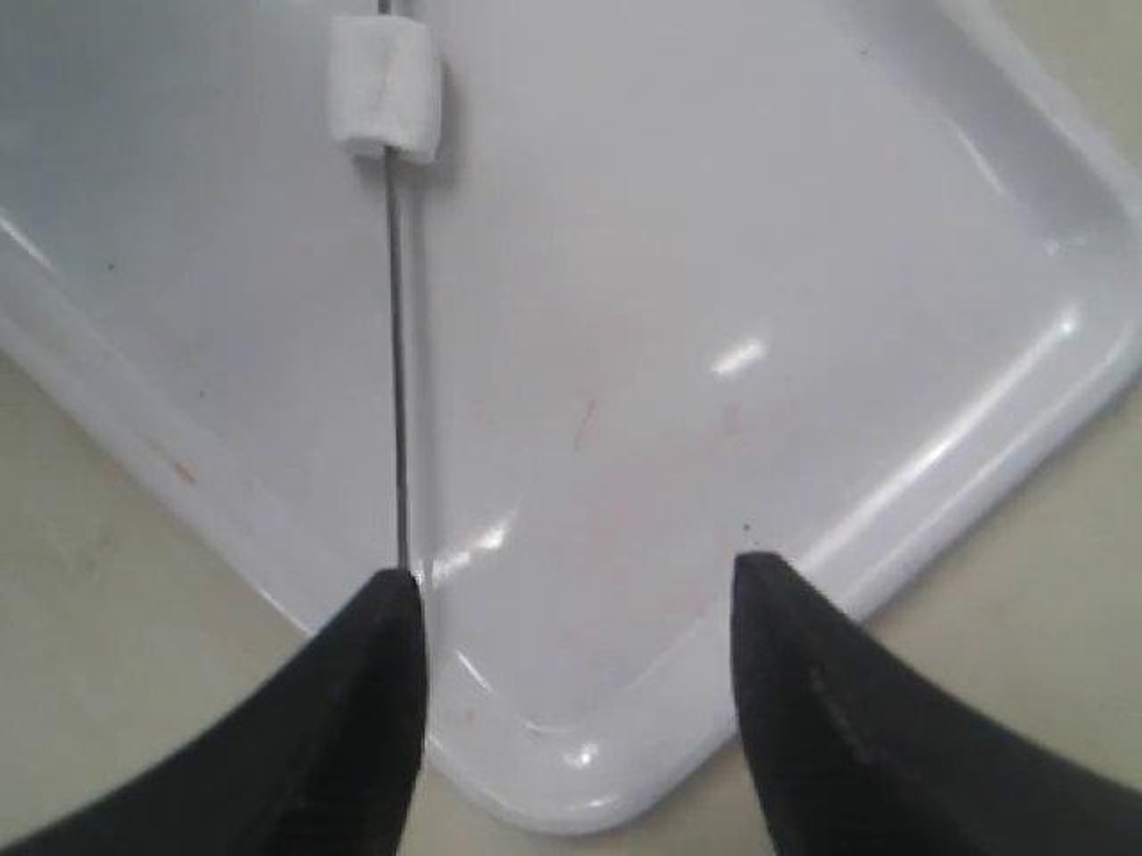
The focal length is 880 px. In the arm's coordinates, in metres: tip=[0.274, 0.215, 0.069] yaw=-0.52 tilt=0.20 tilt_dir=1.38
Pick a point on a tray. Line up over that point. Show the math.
Tray: at (775, 271)
Spot straight below the gripper: (592, 487)
Gap right in the picture ≈ 0.037 m
Gap up in the picture ≈ 0.049 m
Picture right, in the arm's axes = (cos(yaw), sin(yaw)) = (cos(-0.52), sin(-0.52)) = (0.868, -0.497)
Picture up, in the arm's axes = (-sin(yaw), cos(yaw)) = (0.497, 0.868)
Move = gap right · picture right + gap up · picture up = 0.037 · (0.868, -0.497) + 0.049 · (0.497, 0.868) = (0.056, 0.024) m
Goal = tip + move = (0.274, 0.215) + (0.056, 0.024) = (0.330, 0.239) m
Distance to move = √(0.056² + 0.024²) = 0.061 m
Lined up before the move (within 0.02 m)? 0.061 ≥ 0.02, so no
